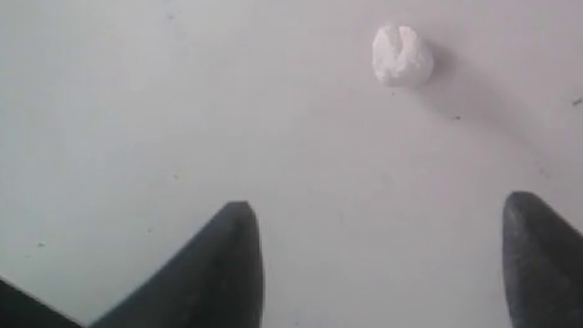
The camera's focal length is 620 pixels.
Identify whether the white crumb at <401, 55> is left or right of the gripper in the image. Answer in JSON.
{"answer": "right"}
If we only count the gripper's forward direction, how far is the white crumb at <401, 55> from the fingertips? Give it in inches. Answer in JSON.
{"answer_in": 3.6}
